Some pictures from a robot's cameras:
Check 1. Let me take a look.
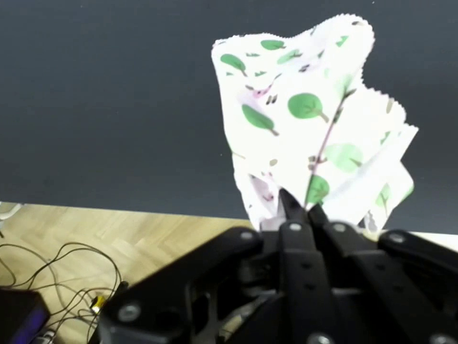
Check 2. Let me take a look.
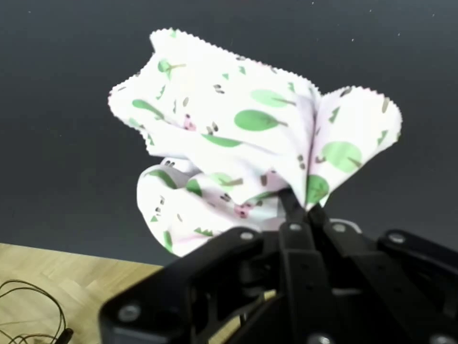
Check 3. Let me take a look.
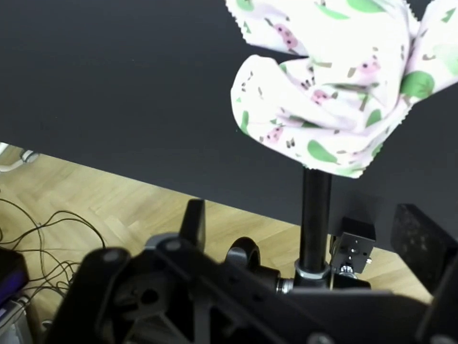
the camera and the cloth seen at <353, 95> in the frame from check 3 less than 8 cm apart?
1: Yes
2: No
2
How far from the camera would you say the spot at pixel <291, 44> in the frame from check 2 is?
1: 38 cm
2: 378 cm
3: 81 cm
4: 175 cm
1
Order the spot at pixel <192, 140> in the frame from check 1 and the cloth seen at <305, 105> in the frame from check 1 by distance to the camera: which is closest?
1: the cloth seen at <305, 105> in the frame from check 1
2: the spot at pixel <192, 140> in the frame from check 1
1
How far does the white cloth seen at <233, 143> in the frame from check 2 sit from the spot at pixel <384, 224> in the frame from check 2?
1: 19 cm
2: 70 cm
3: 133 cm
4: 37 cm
4
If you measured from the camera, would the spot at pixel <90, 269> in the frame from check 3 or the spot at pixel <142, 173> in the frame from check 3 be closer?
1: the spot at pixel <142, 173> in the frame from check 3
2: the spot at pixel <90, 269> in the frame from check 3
2
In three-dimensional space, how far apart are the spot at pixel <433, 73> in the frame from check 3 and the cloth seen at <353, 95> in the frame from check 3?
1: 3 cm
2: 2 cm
1
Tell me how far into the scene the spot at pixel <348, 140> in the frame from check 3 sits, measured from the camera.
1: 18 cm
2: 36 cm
1
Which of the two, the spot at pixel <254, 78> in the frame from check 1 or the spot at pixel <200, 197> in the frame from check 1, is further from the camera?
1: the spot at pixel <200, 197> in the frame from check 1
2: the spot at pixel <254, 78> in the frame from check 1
1
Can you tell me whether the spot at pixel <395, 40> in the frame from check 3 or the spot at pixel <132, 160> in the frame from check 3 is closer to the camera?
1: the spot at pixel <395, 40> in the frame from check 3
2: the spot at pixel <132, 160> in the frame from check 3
1
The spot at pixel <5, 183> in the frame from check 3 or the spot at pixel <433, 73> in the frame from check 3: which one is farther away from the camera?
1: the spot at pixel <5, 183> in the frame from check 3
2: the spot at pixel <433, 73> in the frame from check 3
1
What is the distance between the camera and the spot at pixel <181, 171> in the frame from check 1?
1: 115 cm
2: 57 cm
2
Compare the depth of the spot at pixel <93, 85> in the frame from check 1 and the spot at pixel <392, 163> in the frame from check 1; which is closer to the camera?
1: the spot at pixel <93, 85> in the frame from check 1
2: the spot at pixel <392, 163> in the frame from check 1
2
